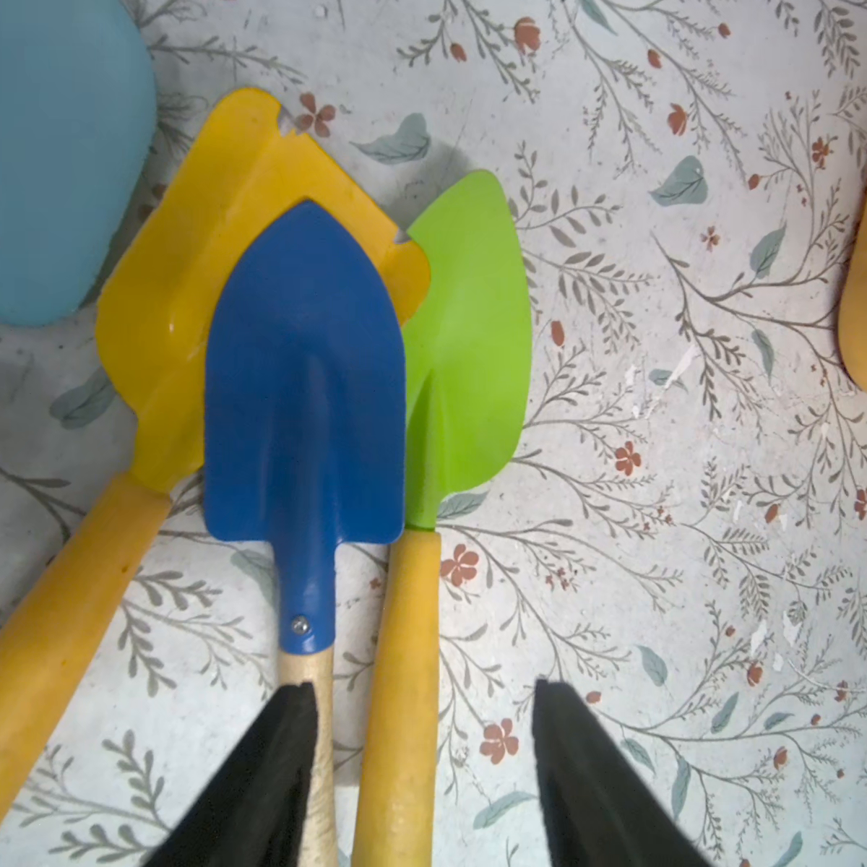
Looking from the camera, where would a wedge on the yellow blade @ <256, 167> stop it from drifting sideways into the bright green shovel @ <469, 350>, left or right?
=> right
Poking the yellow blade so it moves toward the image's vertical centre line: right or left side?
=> left
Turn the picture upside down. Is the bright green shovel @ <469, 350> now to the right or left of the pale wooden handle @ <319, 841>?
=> left
